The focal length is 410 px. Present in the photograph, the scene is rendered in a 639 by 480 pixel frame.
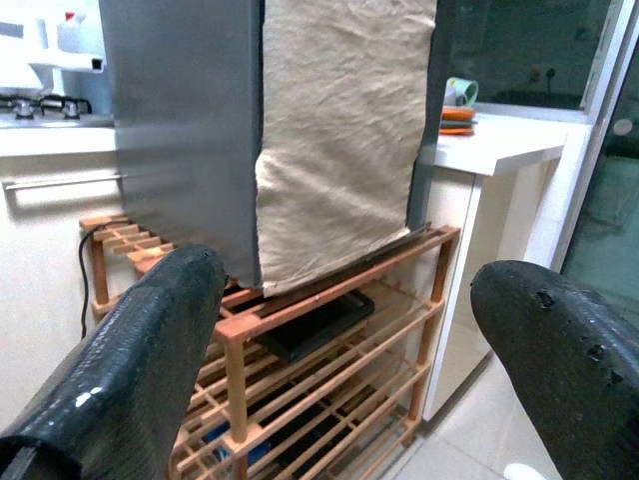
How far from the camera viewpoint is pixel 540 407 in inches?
3.06

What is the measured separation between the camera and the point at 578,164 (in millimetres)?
1048

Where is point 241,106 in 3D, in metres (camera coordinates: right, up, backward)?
(-0.088, 0.141, -0.459)

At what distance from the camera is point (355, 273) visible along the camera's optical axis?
61.0 centimetres

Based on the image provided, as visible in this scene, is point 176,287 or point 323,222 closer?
point 176,287

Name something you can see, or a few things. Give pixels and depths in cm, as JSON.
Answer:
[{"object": "beige cloth", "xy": [344, 130], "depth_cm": 49.8}]

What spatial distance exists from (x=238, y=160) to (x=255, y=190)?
4.4 centimetres

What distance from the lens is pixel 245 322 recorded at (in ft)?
1.557

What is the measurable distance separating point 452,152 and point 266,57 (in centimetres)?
50.2

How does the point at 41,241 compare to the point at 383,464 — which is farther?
the point at 383,464

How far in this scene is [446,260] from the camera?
0.842 metres

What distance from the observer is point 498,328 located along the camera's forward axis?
0.091 meters

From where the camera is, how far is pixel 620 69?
0.980 m

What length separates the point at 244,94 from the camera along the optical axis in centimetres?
45.2

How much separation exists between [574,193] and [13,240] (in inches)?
51.12

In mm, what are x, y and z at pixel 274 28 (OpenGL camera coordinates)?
(-46, 210, -419)

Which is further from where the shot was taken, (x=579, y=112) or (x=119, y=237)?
(x=579, y=112)

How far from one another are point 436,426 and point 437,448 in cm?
6.4
